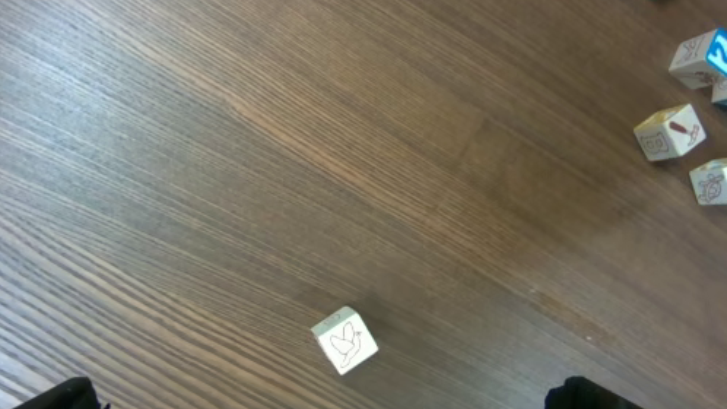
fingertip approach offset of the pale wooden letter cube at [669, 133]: 0.283 m
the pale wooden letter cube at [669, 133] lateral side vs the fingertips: right
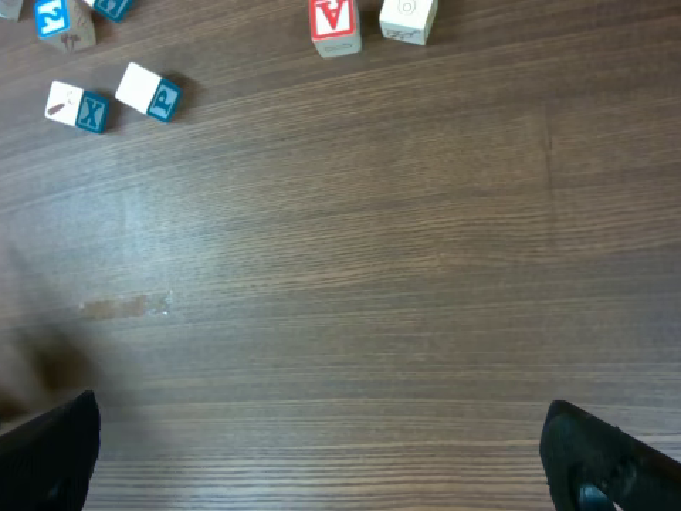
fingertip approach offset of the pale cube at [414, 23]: 0.259 m
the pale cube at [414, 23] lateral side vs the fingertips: right
